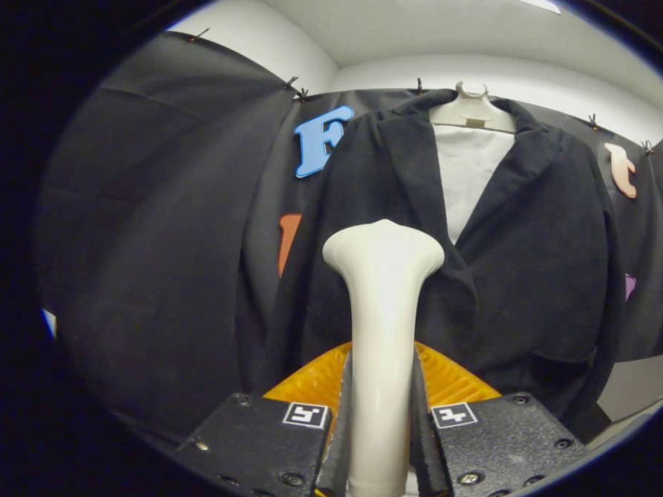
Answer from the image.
Given the cream garment steamer at (382, 334) and the dark jacket at (497, 261), return the one farther from the camera.
Answer:
The dark jacket, it's more distant.
Tell me how far into the scene the spot at (185, 274) sits, measured from the camera. (in meters)
Answer:
I'd say 0.606 m.
Tell me how far it is between the white inner garment at (469, 177) and the spot at (185, 274). (in meters)
Answer:
My estimate is 0.739 m.
Of the white inner garment at (469, 177) and the spot at (410, 79), which one is farther from the camera?
Answer:
The spot at (410, 79), it's more distant.
Let me know the depth of the spot at (527, 225). (in meters)
Answer:
Close to 0.190 m.
